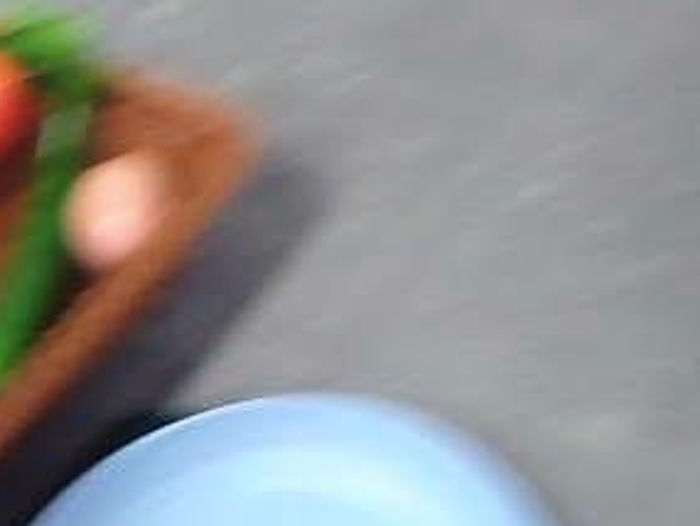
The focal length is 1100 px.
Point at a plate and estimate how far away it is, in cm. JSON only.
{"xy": [300, 502], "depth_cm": 42.8}
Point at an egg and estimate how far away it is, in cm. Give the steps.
Position in the image: (116, 202)
Endpoints: (65, 235), (171, 182)
Apparent span = √((171 − 65)² + (235 − 182)²) = 119 px
Real span ≈ 5.2 cm
Distance = focal length × real span / apparent span = 1100 × 5.2 / 119 = 48.1 cm
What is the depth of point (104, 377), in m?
0.48
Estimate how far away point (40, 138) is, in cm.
53.6
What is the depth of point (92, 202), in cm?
47.9
